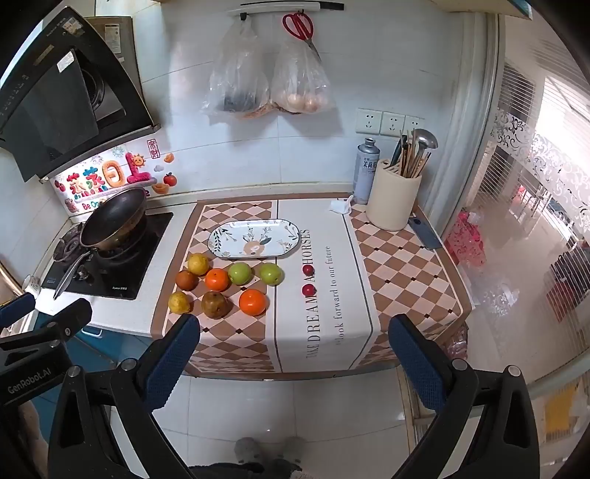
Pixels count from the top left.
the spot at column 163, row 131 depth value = 63.3 centimeters.
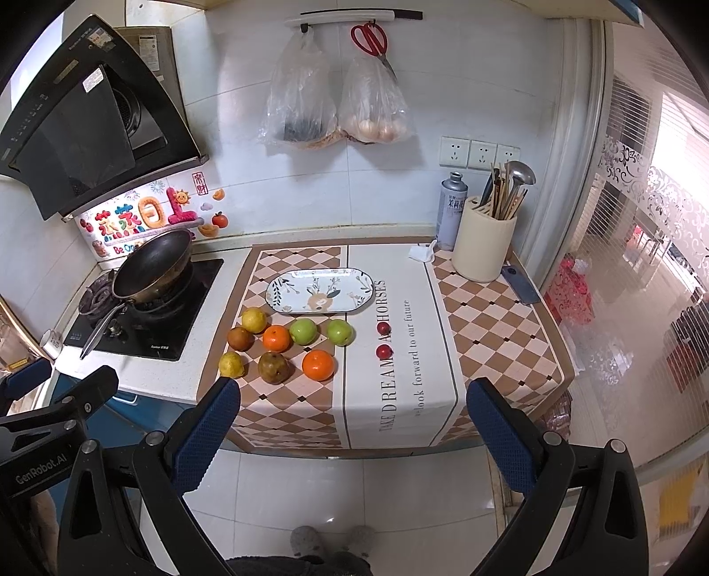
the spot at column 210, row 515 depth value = 85.9 centimeters.
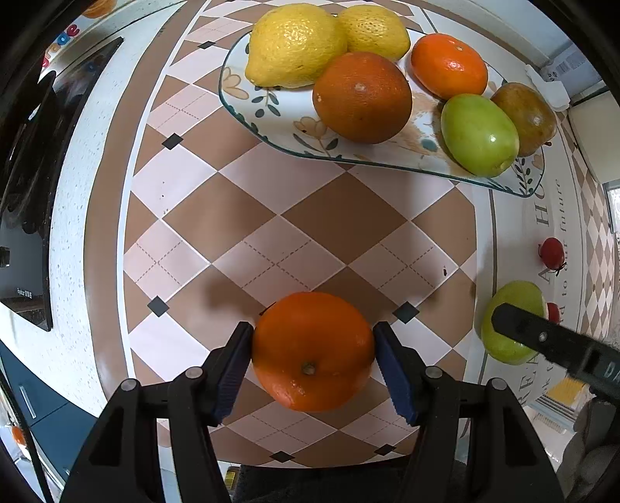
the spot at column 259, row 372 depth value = 10.2 centimeters.
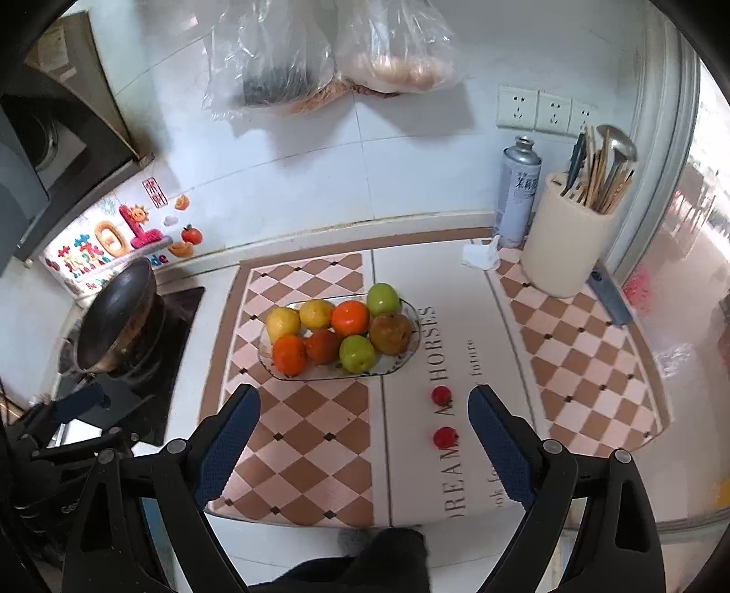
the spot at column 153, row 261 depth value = 63.7 centimeters.
